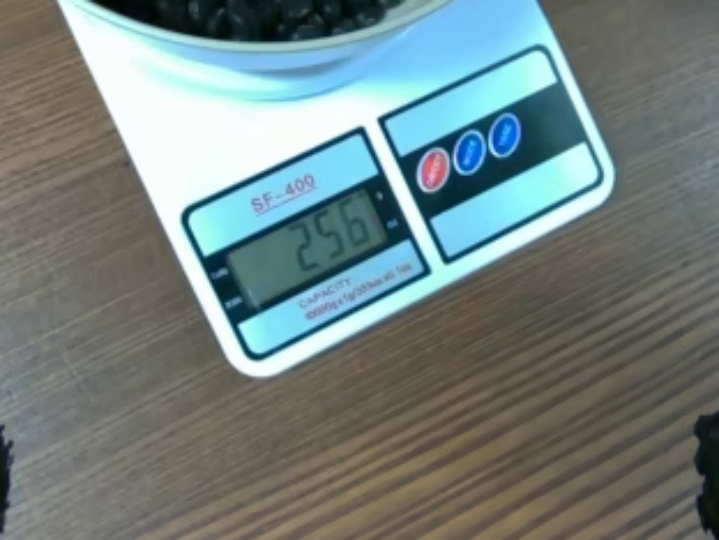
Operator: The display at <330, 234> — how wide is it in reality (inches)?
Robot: Around 0.8 inches
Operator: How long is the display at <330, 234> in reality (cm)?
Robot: Around 5.2 centimetres
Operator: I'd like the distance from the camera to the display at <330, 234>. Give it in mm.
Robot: Around 255 millimetres
